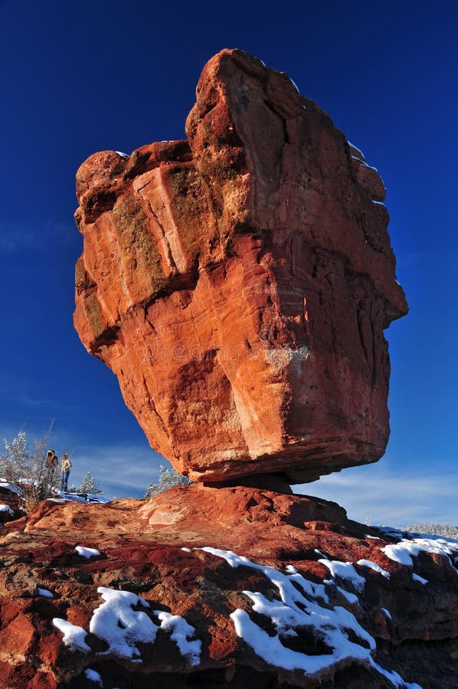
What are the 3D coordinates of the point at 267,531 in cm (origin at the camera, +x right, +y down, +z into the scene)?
(73, 352, 1002)

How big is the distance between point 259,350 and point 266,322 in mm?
590

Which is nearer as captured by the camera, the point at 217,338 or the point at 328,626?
the point at 328,626

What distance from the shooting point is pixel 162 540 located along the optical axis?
934 cm

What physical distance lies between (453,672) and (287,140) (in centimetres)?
1069

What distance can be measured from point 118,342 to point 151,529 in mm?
5530

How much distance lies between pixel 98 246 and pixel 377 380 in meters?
8.05

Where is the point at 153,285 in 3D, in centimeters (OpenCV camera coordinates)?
(-183, -144, 1293)

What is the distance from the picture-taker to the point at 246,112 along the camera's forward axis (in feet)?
36.5

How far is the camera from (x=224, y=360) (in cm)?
1198

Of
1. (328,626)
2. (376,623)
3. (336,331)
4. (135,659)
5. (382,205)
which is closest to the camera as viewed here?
(135,659)

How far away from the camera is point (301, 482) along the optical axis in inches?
524

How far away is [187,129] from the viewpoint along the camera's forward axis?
1161 centimetres

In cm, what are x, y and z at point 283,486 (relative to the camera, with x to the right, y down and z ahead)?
(132, 341, 1282)

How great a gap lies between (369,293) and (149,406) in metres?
6.39

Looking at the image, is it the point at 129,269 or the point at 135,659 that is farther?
the point at 129,269

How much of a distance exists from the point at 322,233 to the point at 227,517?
256 inches

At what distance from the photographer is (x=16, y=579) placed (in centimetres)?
593

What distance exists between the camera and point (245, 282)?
11352 mm

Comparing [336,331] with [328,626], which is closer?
[328,626]

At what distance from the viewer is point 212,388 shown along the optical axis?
12297 millimetres

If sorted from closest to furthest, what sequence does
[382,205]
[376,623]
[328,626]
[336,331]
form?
[328,626] → [376,623] → [336,331] → [382,205]

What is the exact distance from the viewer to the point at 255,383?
11172 mm
